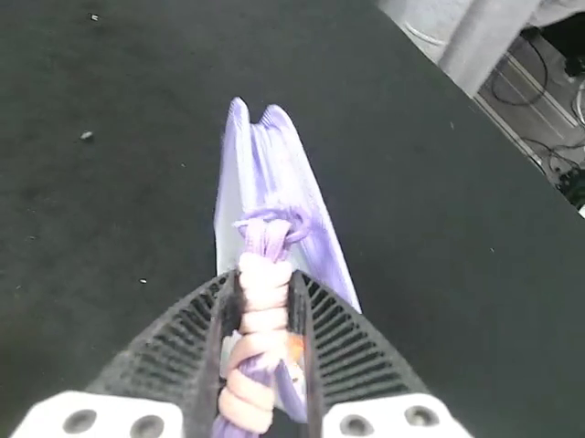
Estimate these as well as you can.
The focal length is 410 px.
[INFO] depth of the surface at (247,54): 39.2 centimetres
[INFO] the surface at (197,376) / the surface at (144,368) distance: 1.2 centimetres
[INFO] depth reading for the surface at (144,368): 8.9 centimetres
